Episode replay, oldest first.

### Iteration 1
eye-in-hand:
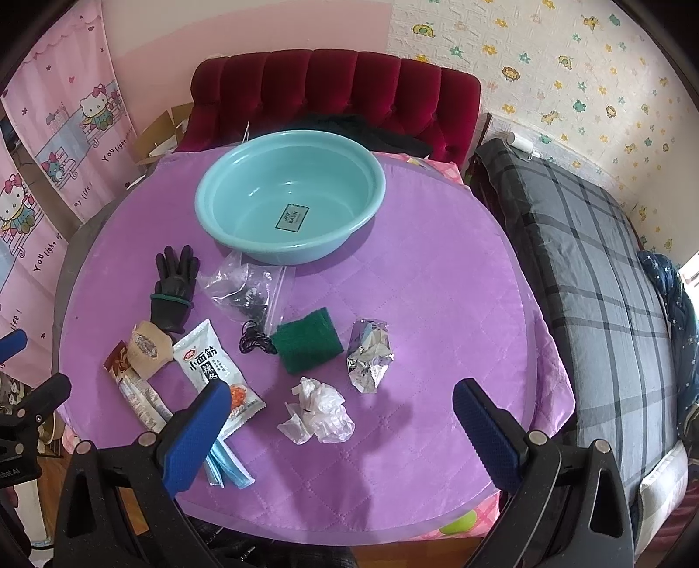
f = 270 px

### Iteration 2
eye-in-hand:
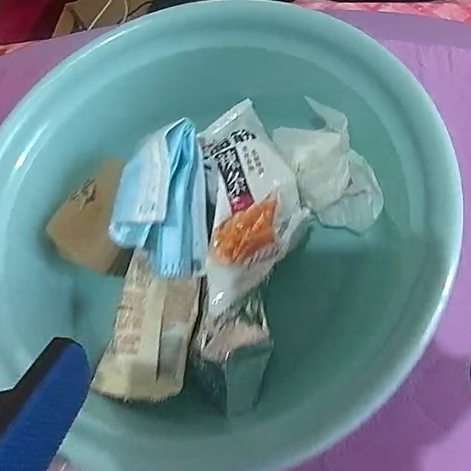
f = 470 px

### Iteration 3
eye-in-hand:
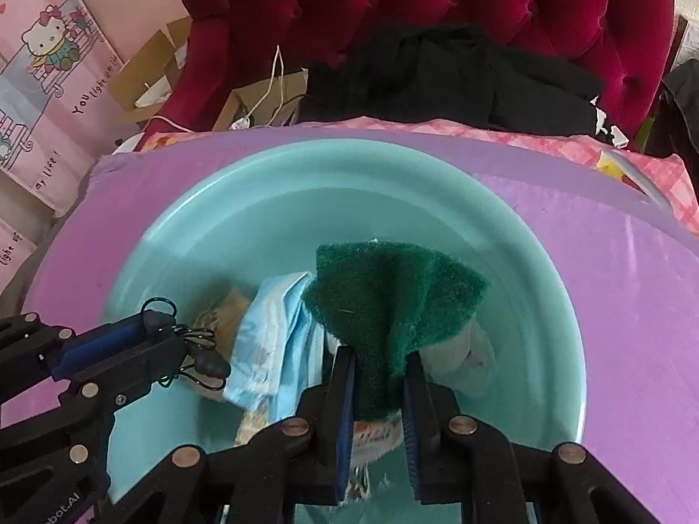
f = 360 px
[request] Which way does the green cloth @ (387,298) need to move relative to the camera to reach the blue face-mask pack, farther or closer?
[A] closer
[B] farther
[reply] B
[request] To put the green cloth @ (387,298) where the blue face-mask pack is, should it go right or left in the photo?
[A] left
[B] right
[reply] A
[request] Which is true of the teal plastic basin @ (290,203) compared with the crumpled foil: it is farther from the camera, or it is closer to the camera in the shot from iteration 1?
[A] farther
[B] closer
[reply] A
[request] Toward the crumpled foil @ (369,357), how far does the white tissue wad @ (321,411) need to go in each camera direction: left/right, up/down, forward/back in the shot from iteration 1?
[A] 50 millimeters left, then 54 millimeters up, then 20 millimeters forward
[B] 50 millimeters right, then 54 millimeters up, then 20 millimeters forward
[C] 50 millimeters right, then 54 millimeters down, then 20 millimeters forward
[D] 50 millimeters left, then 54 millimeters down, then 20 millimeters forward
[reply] B
